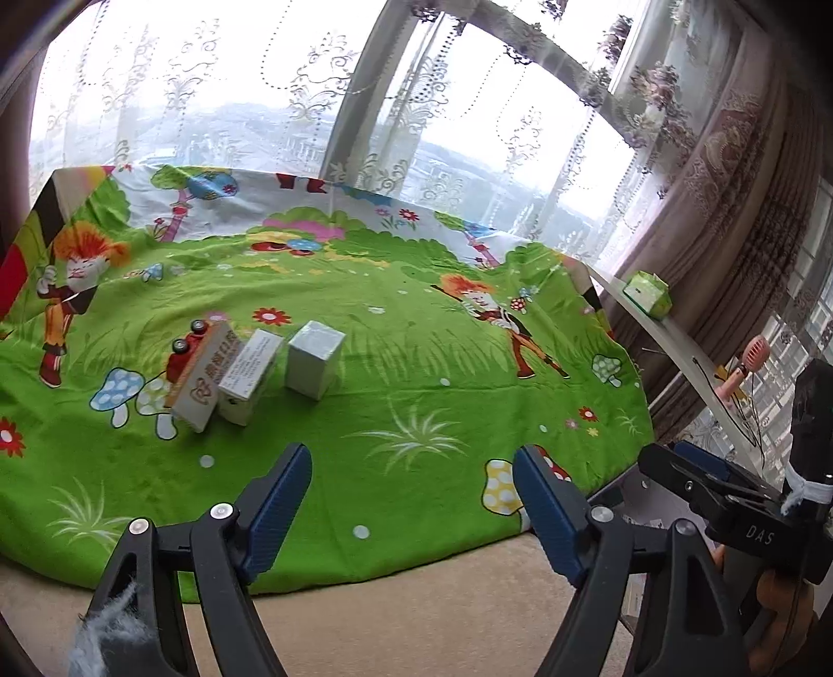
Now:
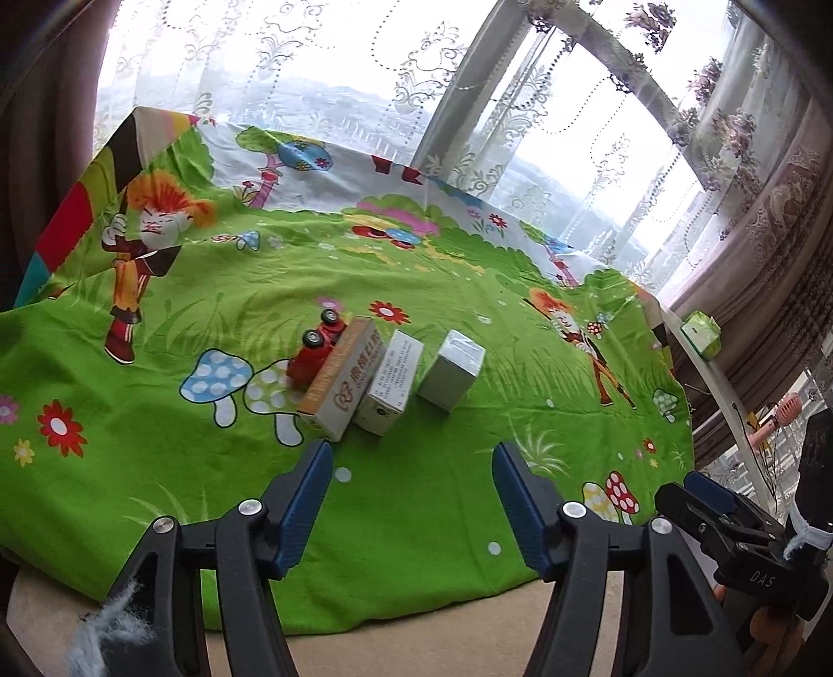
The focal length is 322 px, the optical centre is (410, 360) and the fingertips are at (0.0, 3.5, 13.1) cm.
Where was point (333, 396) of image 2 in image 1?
[189, 391]
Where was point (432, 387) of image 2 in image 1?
[293, 376]
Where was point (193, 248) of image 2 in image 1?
[107, 286]
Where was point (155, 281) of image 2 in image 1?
[77, 318]
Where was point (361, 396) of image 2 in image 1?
[220, 390]
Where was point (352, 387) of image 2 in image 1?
[209, 383]
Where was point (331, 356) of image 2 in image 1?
[191, 358]
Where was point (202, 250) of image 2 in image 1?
[114, 287]
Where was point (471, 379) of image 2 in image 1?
[323, 364]
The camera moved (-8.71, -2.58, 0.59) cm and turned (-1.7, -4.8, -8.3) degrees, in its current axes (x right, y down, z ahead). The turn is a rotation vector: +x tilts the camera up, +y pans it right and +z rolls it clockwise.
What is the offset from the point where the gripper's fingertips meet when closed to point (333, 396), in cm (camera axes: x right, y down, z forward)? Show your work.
Match in image 1: (189, 391)
Lens distortion: too large to triangulate
Depth by eye: about 18.1 cm
Right of the camera = (x - centre x) * depth / focal length = (333 - 410) * 18.1 / 322 = -4.3 cm
Down from the camera = (y - centre y) * depth / focal length = (396 - 360) * 18.1 / 322 = 2.0 cm
From the fingertips = (right, down, depth) - fingertips = (-4.3, 2.0, 18.1) - (0.0, 3.5, 13.1) = (-4.3, -1.5, 5.0) cm
Between the fingers? no
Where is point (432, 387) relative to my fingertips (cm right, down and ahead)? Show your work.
Match in image 1: (293, 376)
Lens distortion: small
Corrected for the turn = (293, 376) rotated by (1.7, 4.8, 8.3) degrees = (322, 351)
Shift in x = 322 - 432 = -110 px
Pixels from centre = 322 - 410 = -88 px
Depth = (focal length * move right - pixels from centre * move ahead) / shift = (322 * (-8.71) - (-88) * 0.59) / (-110) = (-2804.62 - (-51.92)) / (-110) = -2752.7 / (-110) = 25.0 cm
Right of the camera = (x - centre x) * depth / focal length = (432 - 410) * 25.0 / 322 = 1.7 cm
Down from the camera = (y - centre y) * depth / focal length = (387 - 360) * 25.0 / 322 = 2.1 cm
From the fingertips = (right, down, depth) - fingertips = (1.7, 2.1, 25.0) - (0.0, 3.5, 13.1) = (1.7, -1.4, 11.9) cm
Between the fingers? no
